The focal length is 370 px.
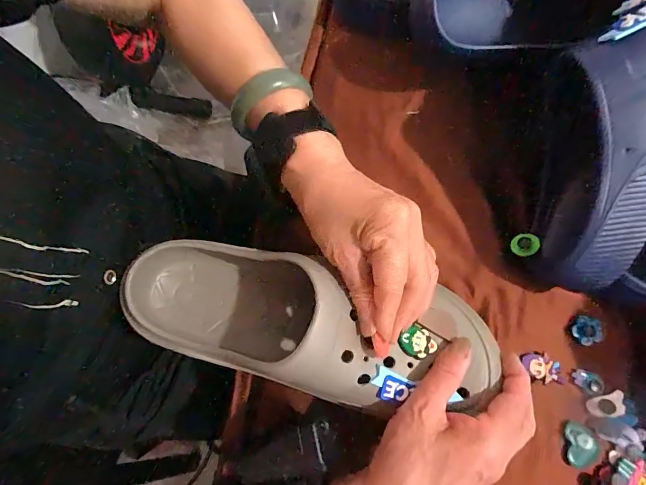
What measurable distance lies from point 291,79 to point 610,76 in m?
0.221

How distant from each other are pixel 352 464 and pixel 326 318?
11.4cm

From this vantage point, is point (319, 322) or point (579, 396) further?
point (579, 396)

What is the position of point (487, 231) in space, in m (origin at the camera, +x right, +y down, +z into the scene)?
(0.161, -0.010, 0.358)

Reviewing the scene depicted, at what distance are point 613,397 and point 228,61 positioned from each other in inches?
16.13

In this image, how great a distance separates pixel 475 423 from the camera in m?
0.228

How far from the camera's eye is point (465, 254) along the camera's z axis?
0.345 meters

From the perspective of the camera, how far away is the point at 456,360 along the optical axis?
9.84 inches

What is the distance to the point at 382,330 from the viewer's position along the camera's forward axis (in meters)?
0.242

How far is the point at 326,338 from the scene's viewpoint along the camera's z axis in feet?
0.767

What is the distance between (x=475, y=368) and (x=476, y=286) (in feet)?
0.299

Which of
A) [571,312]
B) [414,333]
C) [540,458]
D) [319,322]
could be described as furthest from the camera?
[571,312]

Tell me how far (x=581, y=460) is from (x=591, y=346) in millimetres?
92

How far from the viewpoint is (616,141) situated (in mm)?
260

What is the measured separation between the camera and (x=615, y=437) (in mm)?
297

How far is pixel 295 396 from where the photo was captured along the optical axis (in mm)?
299

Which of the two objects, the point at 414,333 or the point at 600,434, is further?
the point at 600,434

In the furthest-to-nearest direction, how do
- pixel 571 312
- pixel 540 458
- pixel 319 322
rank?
pixel 571 312 > pixel 540 458 > pixel 319 322

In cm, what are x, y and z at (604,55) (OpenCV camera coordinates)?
(19.5, -12.9, 25.4)

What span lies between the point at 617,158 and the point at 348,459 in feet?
0.955

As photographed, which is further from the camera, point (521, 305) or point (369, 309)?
point (521, 305)

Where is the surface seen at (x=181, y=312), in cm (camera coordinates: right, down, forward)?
(-12.0, 5.9, 31.0)

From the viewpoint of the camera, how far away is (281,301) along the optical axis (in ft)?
1.038
